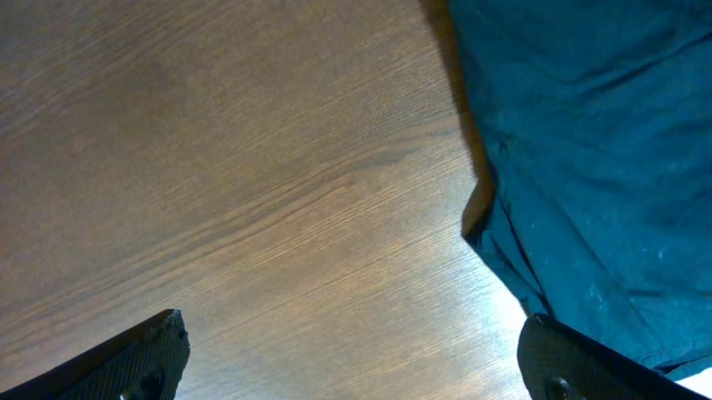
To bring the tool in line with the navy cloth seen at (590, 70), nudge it right.
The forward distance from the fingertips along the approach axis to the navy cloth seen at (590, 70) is 20.9 centimetres.
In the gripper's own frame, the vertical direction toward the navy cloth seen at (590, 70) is up.
